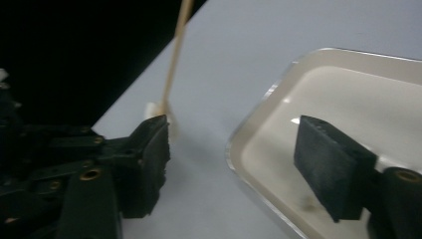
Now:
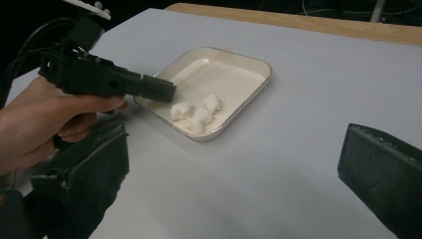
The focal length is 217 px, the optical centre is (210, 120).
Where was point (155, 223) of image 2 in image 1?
out of view
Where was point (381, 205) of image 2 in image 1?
on the gripper
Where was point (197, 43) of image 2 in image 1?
[301, 35]
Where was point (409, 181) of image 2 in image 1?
on the gripper
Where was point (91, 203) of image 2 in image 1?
on the gripper
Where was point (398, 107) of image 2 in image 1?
out of view
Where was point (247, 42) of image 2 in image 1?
[407, 16]
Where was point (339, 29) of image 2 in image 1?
out of view
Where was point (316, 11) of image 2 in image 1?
out of view
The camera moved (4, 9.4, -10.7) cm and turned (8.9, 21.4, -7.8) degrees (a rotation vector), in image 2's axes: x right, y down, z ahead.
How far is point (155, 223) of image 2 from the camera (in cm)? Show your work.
Match in image 1: out of view, so can't triangulate
Depth by eye ≈ 18.9 cm
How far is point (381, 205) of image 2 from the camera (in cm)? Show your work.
Match in image 1: it moves with the camera, so can't triangulate
Depth by eye ≈ 7.0 cm
